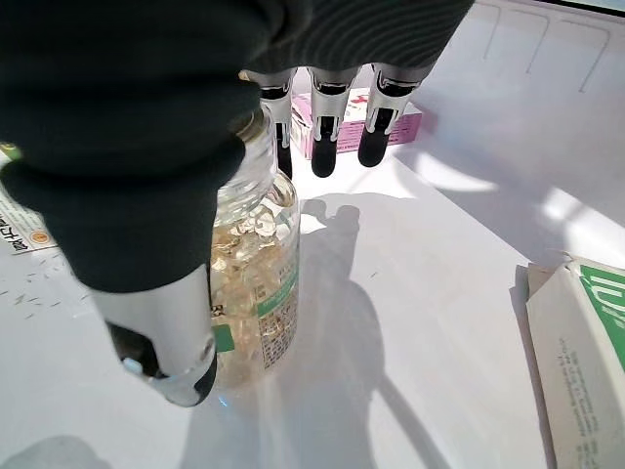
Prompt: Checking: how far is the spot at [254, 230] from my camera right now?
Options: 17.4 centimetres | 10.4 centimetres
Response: 10.4 centimetres

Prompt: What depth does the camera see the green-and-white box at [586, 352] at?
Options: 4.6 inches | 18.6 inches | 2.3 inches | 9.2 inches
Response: 4.6 inches

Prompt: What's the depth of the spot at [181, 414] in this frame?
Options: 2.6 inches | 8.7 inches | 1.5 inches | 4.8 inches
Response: 4.8 inches

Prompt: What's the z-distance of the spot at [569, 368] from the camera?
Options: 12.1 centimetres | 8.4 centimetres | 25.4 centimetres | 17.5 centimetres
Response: 12.1 centimetres

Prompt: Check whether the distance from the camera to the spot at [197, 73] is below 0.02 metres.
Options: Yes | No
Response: No

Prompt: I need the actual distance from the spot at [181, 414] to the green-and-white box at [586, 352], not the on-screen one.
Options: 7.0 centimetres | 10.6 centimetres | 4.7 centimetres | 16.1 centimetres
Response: 16.1 centimetres

